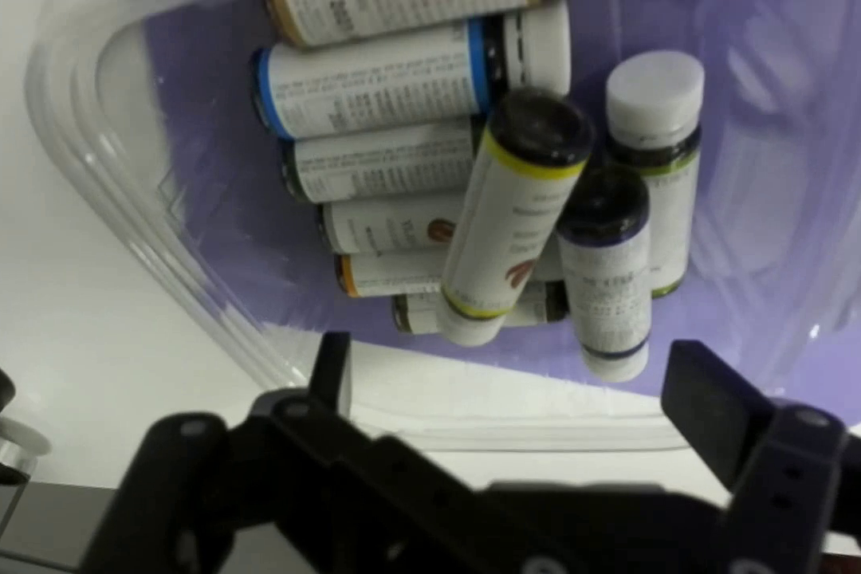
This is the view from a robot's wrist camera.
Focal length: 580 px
From the image, the width of the yellow-banded bottle at (513, 224) is estimated at 0.9 inches.
The estimated depth of the bowl from the camera is 9.9 inches.
The distance between the lens and the dark-banded bottle at (604, 288) is 6.4 inches.
